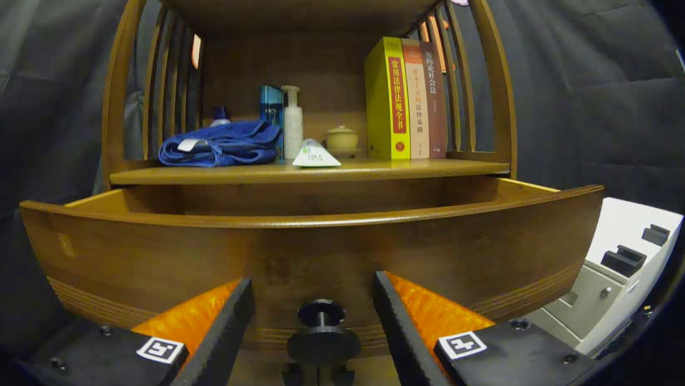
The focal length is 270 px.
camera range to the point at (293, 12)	47.6 cm.
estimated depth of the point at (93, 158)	61.9 cm.
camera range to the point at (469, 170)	32.9 cm.
